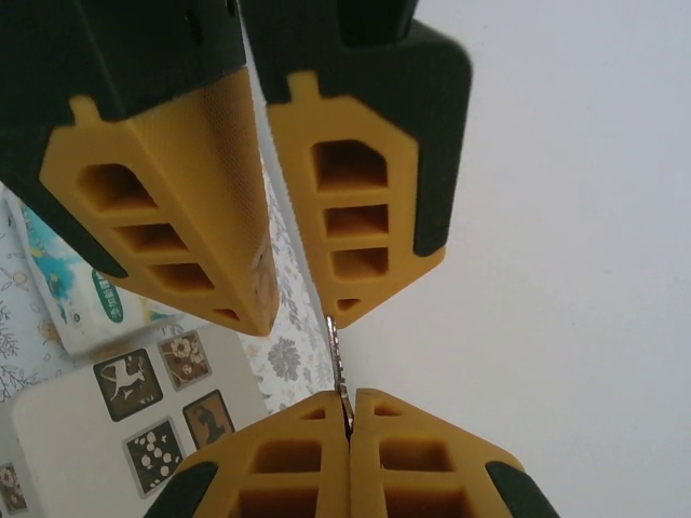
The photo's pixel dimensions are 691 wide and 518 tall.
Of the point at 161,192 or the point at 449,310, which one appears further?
the point at 449,310

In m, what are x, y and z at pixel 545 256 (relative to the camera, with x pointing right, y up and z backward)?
(0.252, 0.002, -0.535)

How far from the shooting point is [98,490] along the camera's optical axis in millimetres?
243

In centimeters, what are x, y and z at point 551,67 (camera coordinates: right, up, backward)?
(25.7, 24.0, -53.0)

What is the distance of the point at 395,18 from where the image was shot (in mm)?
45

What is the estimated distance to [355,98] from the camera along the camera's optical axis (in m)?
0.051

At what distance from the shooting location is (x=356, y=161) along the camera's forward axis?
6.5 cm

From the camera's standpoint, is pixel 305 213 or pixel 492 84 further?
pixel 492 84

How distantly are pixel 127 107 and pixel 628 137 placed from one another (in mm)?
578

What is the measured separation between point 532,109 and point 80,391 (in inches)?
22.07

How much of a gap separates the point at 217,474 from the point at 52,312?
335 mm

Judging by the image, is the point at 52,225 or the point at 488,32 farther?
the point at 488,32

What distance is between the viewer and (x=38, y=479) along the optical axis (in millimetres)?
222

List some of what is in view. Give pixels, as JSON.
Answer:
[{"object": "thin silver metal key", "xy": [336, 352]}]

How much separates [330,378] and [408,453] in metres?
0.568

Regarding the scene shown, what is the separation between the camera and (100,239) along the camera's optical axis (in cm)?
7.1

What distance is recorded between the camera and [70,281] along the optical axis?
31.3cm

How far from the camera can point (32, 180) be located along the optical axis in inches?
2.41
